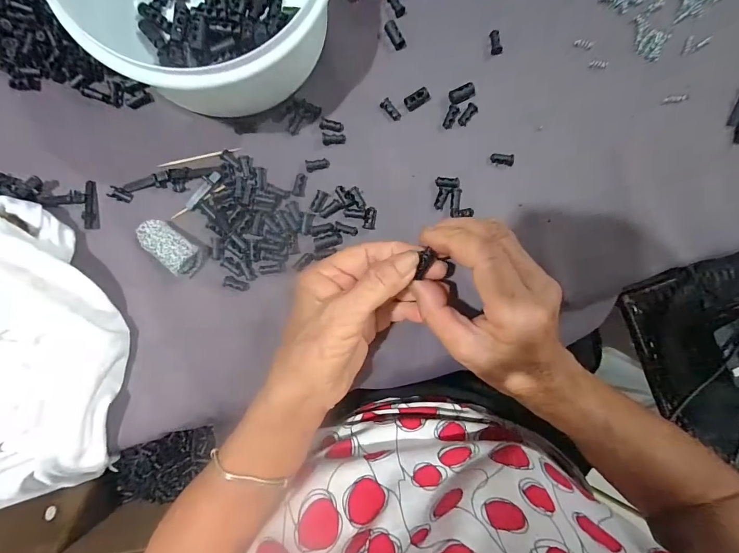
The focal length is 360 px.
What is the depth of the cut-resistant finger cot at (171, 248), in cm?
25.8
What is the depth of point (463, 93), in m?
0.270
